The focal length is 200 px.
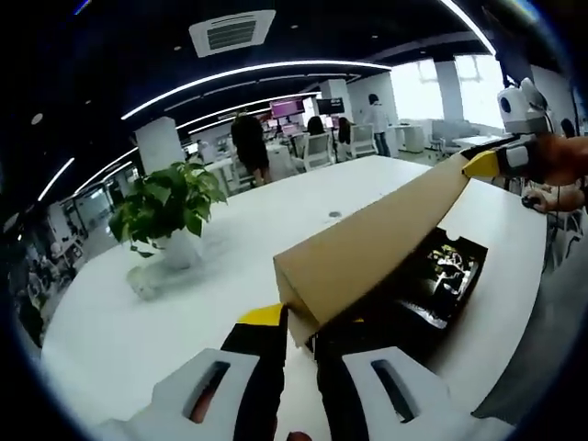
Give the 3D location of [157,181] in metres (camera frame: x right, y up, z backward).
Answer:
(-0.332, 0.086, -0.354)

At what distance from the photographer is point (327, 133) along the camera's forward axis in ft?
8.276

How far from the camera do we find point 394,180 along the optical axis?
76.5cm

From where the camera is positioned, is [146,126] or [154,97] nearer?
[154,97]

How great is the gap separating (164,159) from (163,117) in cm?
120.7

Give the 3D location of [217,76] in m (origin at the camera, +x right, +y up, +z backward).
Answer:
(-1.715, 2.908, -2.917)

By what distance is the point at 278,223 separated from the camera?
63.0 cm

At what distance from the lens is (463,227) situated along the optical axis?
15.21 inches

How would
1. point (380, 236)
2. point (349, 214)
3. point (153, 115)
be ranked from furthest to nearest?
point (153, 115) > point (349, 214) > point (380, 236)

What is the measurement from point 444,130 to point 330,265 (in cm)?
490.4

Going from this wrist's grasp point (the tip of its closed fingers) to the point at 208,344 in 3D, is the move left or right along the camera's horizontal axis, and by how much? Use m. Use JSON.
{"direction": "left", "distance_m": 0.166}

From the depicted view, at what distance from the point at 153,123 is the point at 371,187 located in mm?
5622

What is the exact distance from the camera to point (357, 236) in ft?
0.351

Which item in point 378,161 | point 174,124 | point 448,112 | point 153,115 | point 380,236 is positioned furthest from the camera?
point 174,124

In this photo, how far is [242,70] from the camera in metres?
3.098

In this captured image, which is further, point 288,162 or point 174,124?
point 174,124

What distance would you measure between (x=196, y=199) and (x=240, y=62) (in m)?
4.177

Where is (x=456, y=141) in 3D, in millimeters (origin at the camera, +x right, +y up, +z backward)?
(1846, 924, -1620)

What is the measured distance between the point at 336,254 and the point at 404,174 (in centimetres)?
89.7

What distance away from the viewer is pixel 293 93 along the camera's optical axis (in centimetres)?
586.8

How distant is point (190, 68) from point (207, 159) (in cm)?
271.6

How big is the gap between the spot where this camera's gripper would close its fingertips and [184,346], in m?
0.327

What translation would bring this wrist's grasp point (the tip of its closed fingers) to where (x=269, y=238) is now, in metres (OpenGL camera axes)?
(-0.089, -0.007, -0.436)

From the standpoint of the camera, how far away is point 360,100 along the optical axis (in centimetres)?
570.0

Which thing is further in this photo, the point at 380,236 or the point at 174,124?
the point at 174,124

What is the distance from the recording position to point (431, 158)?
3.572 metres

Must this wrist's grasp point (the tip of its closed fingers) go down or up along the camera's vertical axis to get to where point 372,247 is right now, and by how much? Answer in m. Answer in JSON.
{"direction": "up", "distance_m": 0.035}
